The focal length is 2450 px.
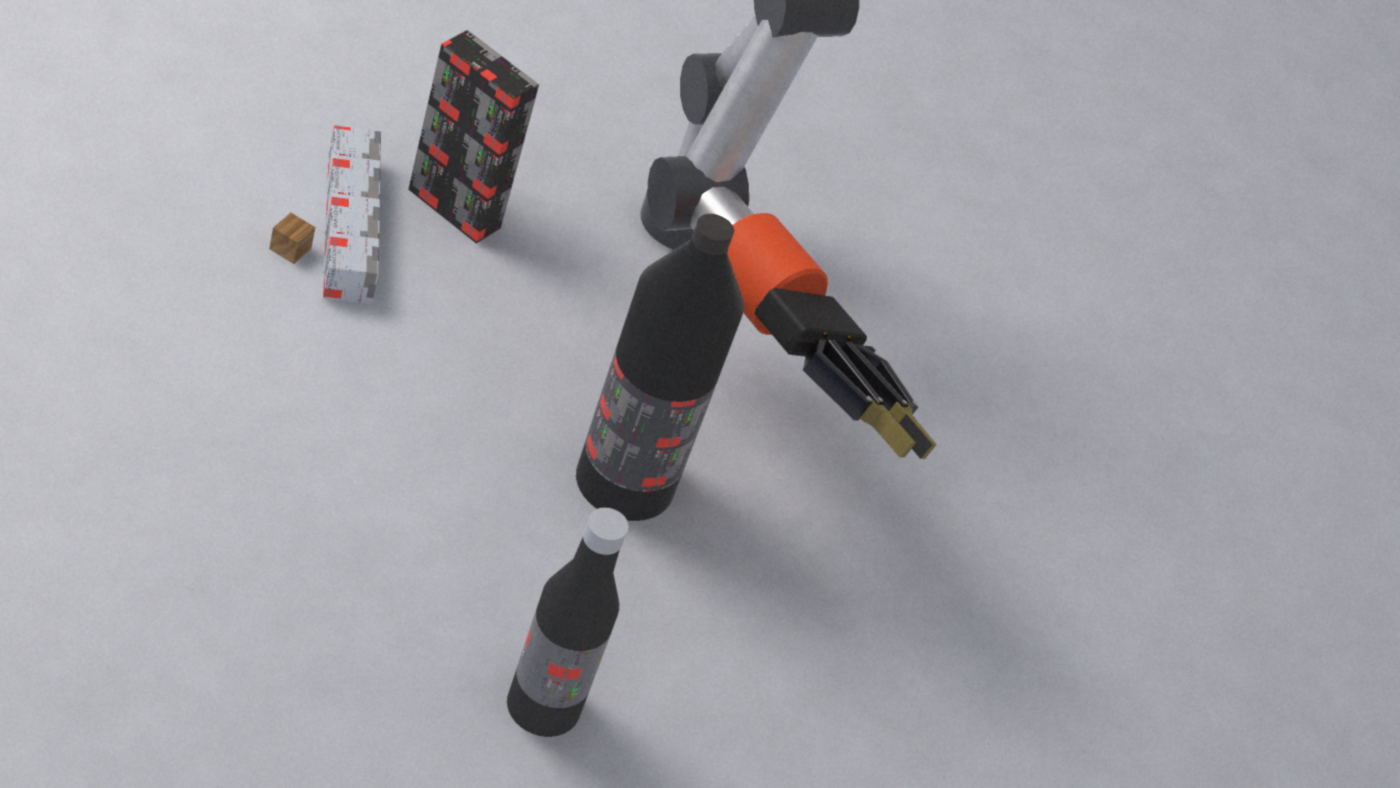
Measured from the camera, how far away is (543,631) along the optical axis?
184.5 cm

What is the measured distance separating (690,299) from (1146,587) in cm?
55.1

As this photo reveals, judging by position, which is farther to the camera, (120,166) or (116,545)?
(120,166)

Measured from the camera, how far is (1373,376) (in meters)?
2.472

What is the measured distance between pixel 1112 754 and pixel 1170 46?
1.012m

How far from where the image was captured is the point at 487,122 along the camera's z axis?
2.184 m

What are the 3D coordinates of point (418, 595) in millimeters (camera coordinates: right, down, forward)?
(-228, 163, 1987)

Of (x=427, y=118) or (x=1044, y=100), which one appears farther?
(x=1044, y=100)

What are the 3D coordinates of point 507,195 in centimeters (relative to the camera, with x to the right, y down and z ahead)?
(-17.8, -18.3, 226.2)

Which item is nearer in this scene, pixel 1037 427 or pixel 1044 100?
pixel 1037 427

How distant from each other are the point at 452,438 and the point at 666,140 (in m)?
0.477

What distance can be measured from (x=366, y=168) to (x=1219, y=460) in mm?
848

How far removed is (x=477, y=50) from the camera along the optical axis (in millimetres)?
2178

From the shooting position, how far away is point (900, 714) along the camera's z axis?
202.9 centimetres

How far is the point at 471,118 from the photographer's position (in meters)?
2.195

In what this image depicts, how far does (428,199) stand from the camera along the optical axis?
2.288 m

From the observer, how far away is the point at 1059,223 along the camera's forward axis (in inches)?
98.80
